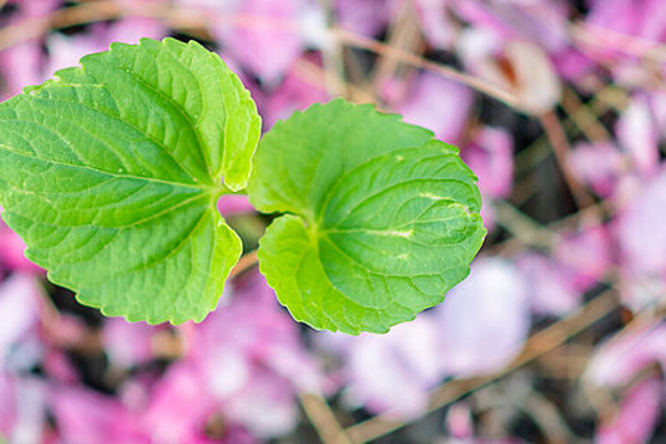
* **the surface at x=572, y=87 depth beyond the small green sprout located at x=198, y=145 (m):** 0.070
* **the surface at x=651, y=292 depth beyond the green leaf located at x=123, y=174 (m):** 0.074
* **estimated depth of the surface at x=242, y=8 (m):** 0.199
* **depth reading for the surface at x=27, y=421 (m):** 0.205
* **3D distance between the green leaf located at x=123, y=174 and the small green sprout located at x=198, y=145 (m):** 0.008
